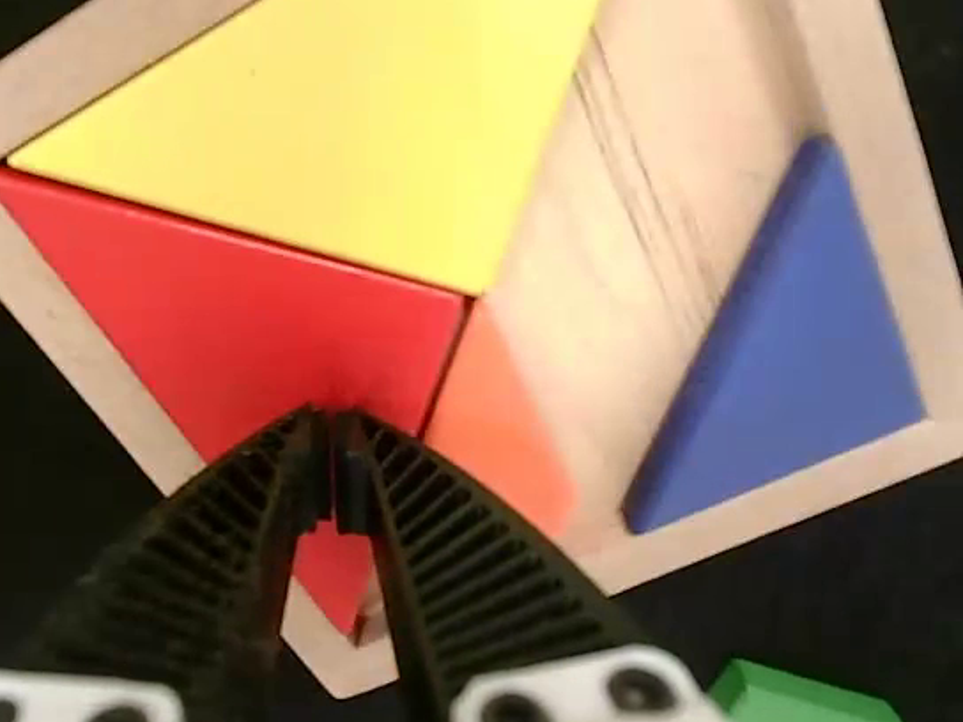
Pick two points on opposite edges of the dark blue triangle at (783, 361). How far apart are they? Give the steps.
Actual size: about 3.5 cm
Edges: (713, 327), (908, 423)
Size in the image = sqrt((908 - 713)^2 + (423 - 327)^2) = 217 px
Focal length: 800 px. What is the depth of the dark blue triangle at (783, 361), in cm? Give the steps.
Distance = focal length * actual size / size in the image = 800 * 3.5 / 217 = 12.9 cm
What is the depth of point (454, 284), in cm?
11.2
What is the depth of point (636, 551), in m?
0.134
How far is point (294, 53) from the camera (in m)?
0.099
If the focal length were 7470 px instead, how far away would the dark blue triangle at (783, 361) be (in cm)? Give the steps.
Distance = focal length * actual size / size in the image = 7470 * 3.5 / 217 = 120.5 cm
